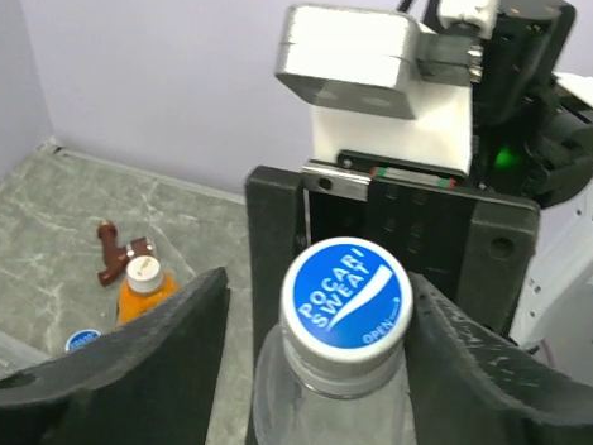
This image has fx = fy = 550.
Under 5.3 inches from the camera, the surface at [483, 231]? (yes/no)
no
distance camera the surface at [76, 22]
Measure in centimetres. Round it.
82 centimetres
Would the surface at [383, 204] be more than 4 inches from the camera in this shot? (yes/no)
yes
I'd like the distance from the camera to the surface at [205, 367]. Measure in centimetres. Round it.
12 centimetres
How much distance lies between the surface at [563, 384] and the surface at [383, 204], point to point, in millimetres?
128 millimetres
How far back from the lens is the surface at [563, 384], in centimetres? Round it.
7 centimetres
